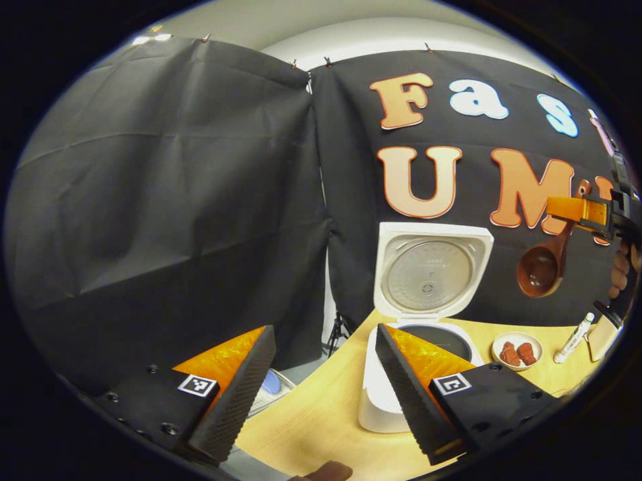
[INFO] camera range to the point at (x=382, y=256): 16 inches
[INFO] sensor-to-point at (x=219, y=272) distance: 25 inches
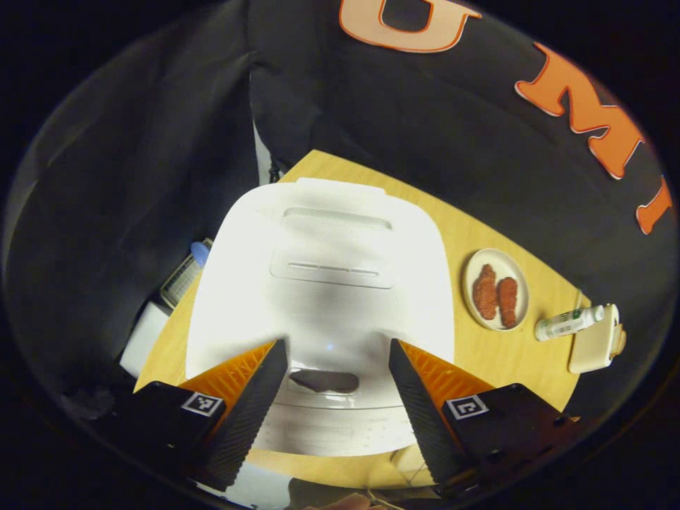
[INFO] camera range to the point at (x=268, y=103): 23 inches
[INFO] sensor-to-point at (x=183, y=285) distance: 37 inches
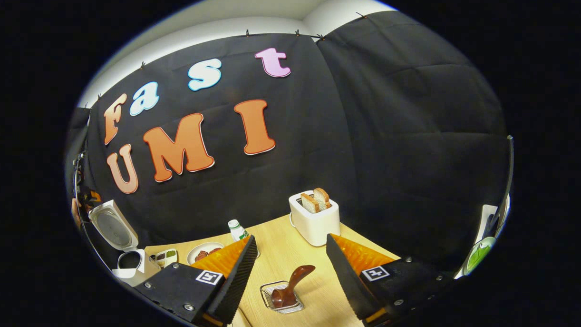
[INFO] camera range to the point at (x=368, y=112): 30 inches
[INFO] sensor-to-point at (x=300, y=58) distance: 31 inches
